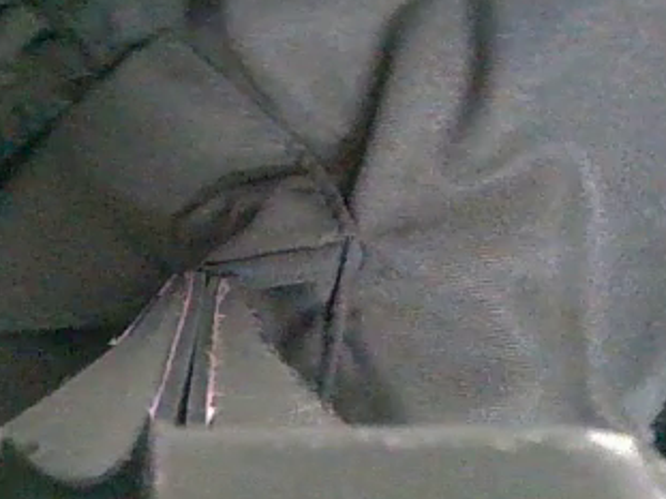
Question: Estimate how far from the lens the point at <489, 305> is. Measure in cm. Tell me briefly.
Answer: It's roughly 15.3 centimeters from the lens.

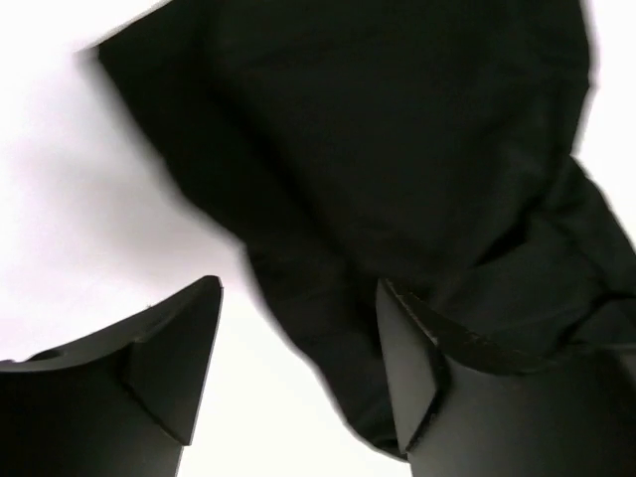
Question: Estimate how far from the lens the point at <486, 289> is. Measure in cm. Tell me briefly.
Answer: It's roughly 29.2 centimeters from the lens.

